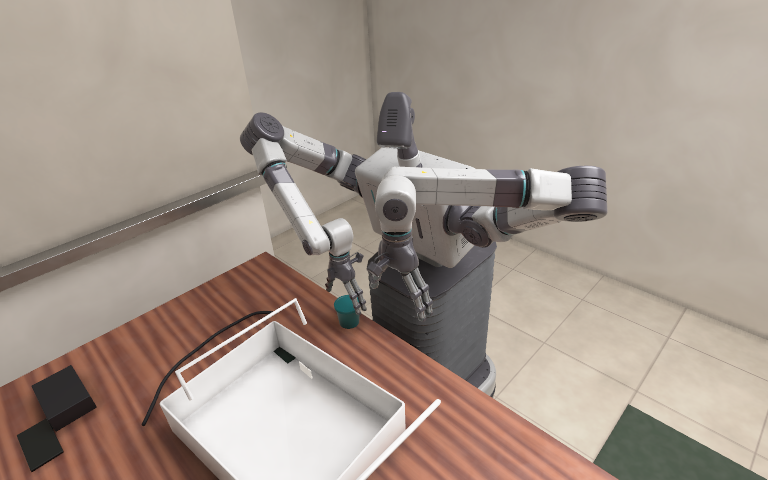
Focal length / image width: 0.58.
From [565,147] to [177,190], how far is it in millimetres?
2056

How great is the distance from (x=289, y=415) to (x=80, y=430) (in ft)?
1.764

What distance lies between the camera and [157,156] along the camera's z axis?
69.78 inches

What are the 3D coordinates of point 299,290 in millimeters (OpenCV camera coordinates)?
(-299, 179, 1619)

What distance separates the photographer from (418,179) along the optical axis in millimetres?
886

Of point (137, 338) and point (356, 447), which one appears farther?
point (137, 338)

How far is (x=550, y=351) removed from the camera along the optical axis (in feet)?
7.556

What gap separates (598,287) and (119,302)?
2496 mm

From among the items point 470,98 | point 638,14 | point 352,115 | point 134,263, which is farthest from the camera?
point 352,115

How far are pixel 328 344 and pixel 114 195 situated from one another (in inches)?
40.07

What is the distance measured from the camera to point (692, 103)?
2.107 meters

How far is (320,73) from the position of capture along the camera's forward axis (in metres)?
3.120

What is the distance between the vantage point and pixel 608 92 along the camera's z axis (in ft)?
7.673

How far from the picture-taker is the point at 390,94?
119.2 centimetres

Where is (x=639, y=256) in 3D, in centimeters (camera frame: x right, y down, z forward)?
(144.5, 9.3, 258.8)

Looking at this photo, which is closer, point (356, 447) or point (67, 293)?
point (356, 447)

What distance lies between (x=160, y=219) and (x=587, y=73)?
7.099 ft

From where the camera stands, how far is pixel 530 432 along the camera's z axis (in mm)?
1118

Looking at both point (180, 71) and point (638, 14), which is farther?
point (638, 14)

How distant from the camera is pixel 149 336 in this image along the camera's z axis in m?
1.456

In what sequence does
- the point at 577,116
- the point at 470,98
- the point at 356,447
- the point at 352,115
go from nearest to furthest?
the point at 356,447 < the point at 577,116 < the point at 470,98 < the point at 352,115

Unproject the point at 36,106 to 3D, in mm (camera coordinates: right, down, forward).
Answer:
(-1099, -422, 1447)

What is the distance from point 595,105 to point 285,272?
1837 mm
